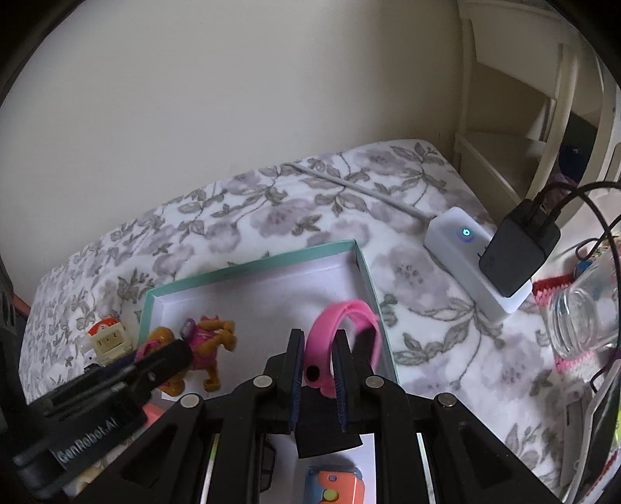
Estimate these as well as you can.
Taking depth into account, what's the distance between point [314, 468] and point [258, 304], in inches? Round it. 6in.
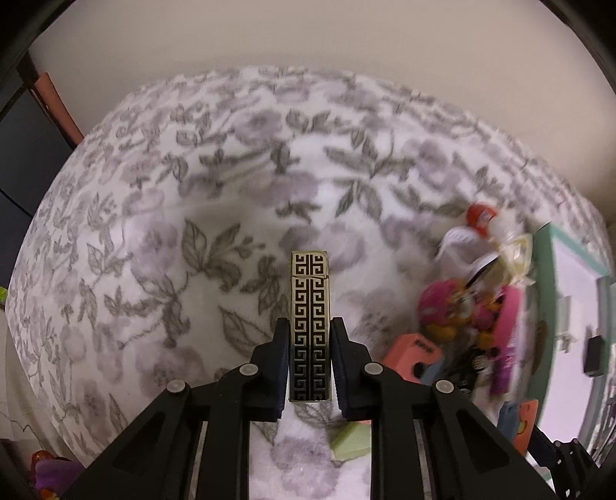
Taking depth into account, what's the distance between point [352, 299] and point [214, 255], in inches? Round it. 5in.
